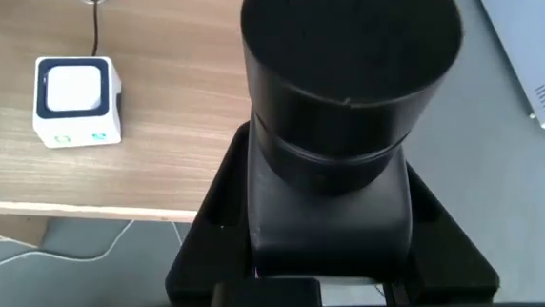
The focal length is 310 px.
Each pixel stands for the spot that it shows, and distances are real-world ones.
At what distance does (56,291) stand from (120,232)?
0.232m

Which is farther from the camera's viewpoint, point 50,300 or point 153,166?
point 50,300

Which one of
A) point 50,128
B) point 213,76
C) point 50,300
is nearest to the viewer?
point 50,128

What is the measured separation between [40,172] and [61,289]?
722mm

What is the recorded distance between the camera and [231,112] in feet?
1.726

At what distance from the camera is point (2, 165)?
421 millimetres

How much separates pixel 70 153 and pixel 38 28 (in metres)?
0.232

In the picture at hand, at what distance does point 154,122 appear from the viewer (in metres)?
0.492

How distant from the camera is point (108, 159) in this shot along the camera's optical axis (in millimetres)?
455

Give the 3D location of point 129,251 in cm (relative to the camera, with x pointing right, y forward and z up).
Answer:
(-46.5, 101.5, -31.6)

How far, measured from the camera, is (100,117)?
40.4 cm

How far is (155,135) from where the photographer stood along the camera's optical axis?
0.484m

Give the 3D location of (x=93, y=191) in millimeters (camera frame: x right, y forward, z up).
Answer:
(-249, 436, -52)

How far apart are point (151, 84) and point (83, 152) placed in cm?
14.8

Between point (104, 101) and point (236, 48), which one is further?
point (236, 48)

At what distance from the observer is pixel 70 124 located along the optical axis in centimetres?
39.5

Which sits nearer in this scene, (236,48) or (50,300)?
(236,48)

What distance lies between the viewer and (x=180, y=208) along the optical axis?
456 millimetres

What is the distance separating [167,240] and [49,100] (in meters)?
0.745

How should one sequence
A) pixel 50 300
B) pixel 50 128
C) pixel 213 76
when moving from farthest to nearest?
pixel 50 300 → pixel 213 76 → pixel 50 128

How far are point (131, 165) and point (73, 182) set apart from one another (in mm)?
75

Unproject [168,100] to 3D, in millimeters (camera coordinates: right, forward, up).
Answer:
(-172, 509, 87)

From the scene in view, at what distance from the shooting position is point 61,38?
1.660 feet
